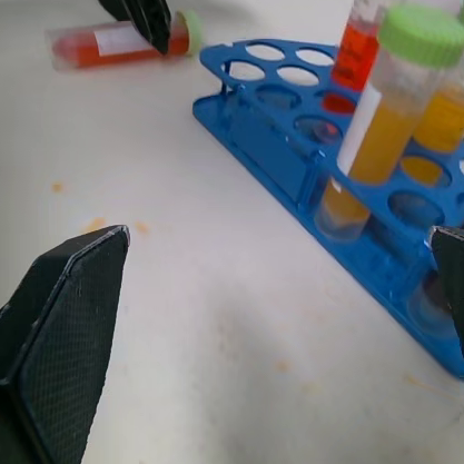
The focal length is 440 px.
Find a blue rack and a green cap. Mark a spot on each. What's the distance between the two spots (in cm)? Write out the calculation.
Blue rack: pixel (264, 116), depth ≈ 25.8 cm
Green cap: pixel (425, 36), depth ≈ 17.2 cm
Gap across the image ≈ 6.0 cm
Depth gap = 25.8 − 17.2 = 8.6 cm
Distance = √(gap across the image² + depth gap²) = √(6.0² + 8.6²) = 10.5 cm
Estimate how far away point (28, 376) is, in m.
0.058
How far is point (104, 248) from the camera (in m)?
0.087
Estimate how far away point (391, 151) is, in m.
0.211
